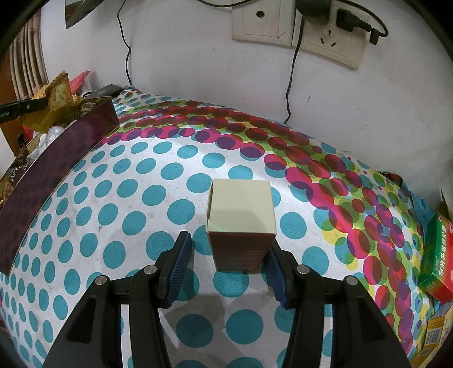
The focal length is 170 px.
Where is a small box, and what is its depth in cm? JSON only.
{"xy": [241, 229], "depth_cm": 6.7}
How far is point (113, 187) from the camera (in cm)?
16.0
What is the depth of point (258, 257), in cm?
8.8
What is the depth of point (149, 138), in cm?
21.3
